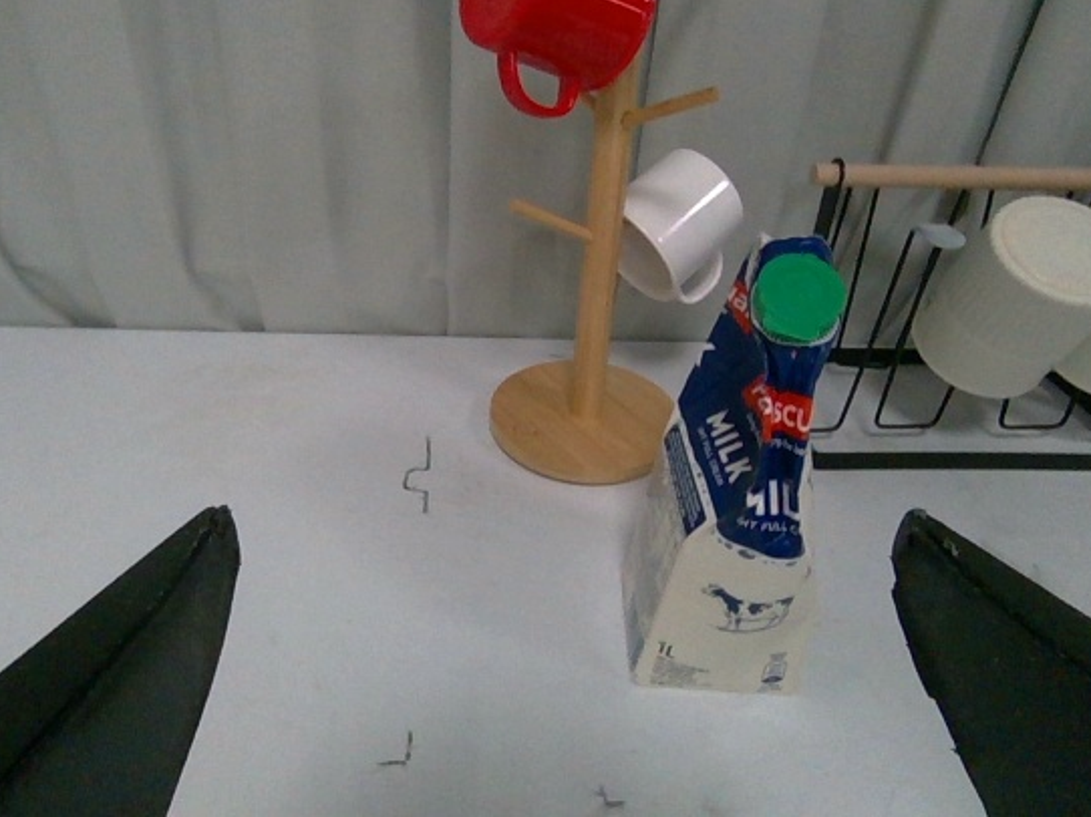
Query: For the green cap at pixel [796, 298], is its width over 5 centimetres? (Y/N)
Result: N
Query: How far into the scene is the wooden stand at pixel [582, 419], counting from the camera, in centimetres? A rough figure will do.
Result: Around 53 centimetres.
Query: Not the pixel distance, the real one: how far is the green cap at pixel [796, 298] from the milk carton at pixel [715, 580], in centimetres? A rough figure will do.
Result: Roughly 12 centimetres.
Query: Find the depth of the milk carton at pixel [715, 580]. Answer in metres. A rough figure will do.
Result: I'd estimate 0.32 metres.
